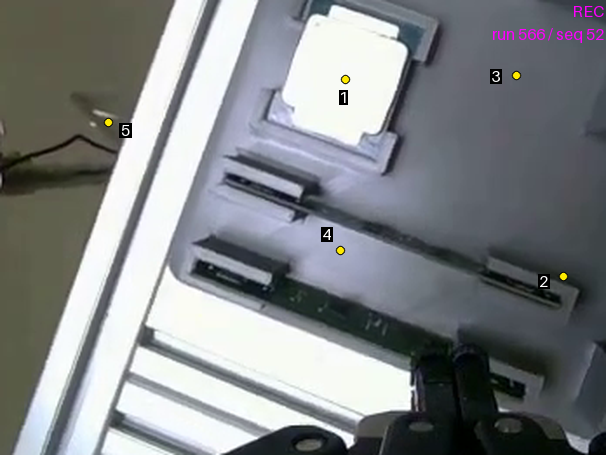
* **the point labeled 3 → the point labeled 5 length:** 40.5 inches
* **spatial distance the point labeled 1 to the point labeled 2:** 4.5 inches
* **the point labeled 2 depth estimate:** 10.3 inches
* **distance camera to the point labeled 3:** 10.2 inches
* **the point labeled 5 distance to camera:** 47.2 inches
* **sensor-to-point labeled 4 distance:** 11.1 inches
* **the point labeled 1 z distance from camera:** 10.3 inches
